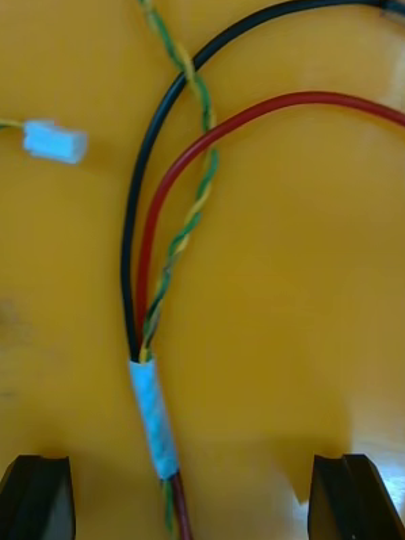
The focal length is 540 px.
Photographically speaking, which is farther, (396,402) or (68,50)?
(396,402)

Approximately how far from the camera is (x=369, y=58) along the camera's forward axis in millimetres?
83

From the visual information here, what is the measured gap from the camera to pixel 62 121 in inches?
3.33

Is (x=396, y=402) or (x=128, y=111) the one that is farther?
(x=396, y=402)

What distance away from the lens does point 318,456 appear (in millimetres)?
107

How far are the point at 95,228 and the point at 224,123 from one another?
0.092 ft

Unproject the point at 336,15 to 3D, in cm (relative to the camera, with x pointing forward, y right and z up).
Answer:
(8.0, 2.1, 4.0)

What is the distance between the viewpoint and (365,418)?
0.106 metres

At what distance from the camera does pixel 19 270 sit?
93 mm

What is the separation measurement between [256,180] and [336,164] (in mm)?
14

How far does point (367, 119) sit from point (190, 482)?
0.251 feet

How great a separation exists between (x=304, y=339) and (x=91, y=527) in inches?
2.29

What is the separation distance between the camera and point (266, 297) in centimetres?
9.7

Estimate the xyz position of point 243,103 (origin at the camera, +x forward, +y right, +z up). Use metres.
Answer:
(0.085, 0.007, 0.027)

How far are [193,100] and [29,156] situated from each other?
0.093ft

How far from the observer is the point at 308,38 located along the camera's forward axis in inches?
3.21

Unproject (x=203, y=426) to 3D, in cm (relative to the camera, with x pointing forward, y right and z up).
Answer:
(10.6, 0.0, -3.0)

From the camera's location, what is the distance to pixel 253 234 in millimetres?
93

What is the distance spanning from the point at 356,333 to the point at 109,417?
4.9cm

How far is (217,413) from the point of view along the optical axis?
0.105 m

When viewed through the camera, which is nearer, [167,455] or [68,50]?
[68,50]
